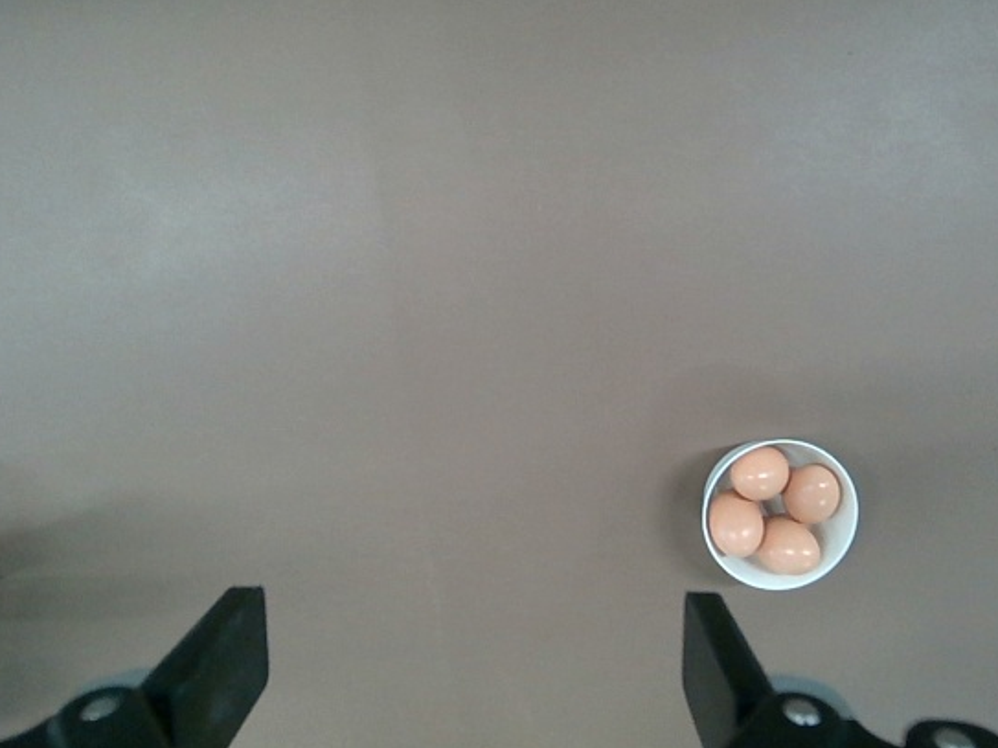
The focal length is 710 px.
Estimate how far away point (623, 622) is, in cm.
59.4
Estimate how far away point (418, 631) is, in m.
0.599
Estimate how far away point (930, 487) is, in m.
0.577
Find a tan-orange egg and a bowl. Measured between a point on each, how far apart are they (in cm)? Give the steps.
Tan-orange egg: at (791, 552), depth: about 52.6 cm
Bowl: at (837, 530), depth: about 54.1 cm
Difference in the image plane: about 4.3 cm
Depth difference = 54.1 - 52.6 = 1.5 cm
Total distance = sqrt(difference in the image plane^2 + depth difference^2) = sqrt(4.3^2 + 1.5^2) = 4.6 cm
